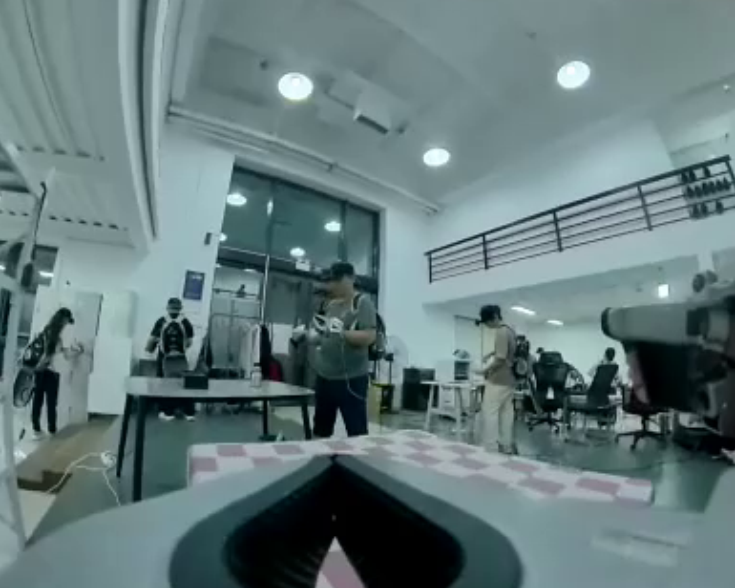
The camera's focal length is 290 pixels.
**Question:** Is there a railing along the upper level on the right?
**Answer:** Yes, a dark railing

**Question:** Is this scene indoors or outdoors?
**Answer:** Indoors

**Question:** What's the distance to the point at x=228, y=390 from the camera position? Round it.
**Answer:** It's about 1.6 meters away.

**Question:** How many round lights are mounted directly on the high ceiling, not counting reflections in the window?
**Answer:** Three

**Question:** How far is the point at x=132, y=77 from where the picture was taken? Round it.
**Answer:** The depth is 1.2 meters.

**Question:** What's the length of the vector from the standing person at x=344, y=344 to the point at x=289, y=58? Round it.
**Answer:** Close to 4.8 meters.

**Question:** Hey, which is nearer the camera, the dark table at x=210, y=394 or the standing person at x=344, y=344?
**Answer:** The dark table, by the look of it.

